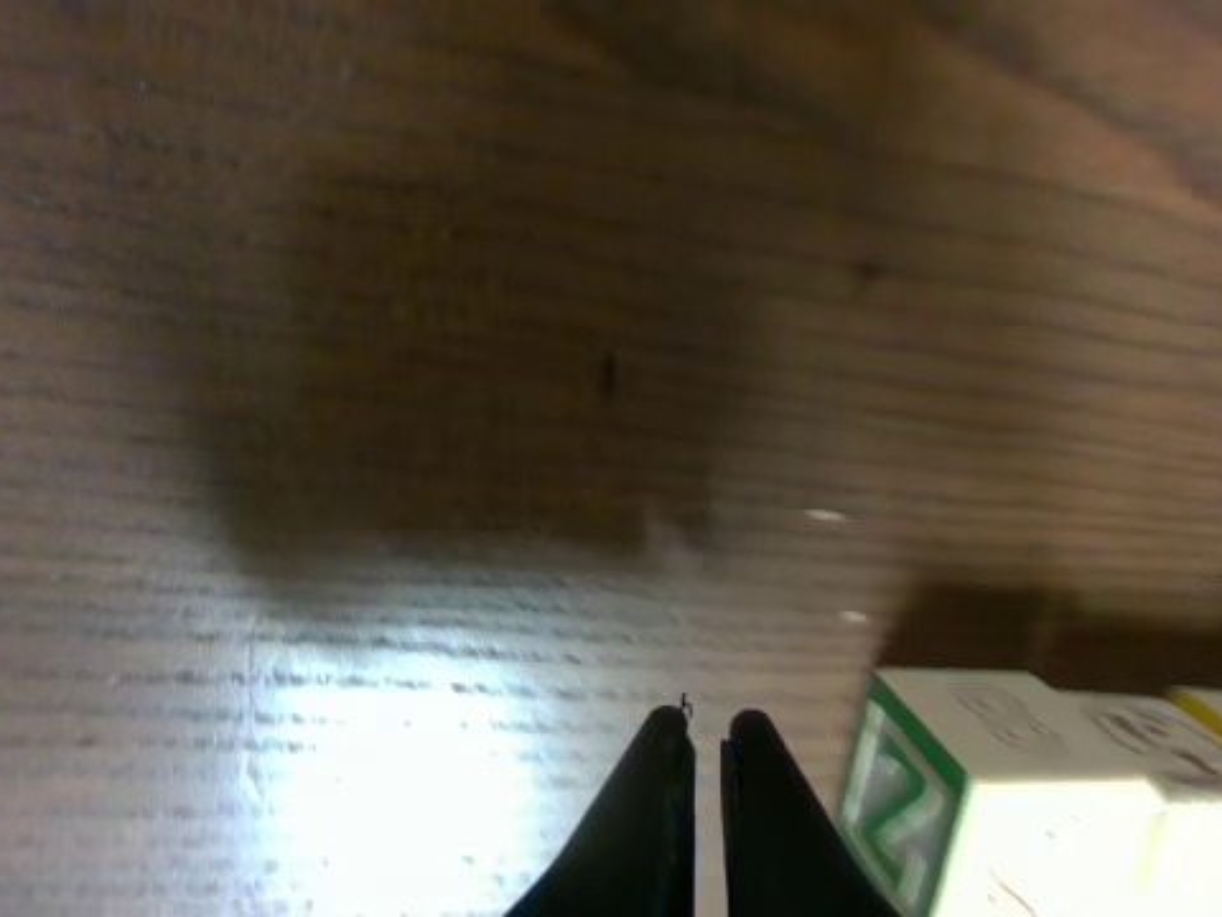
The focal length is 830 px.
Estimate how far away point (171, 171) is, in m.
0.088
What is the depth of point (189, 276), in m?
0.091
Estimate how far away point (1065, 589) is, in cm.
13.6
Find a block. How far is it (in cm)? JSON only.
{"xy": [999, 806], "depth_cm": 10.6}
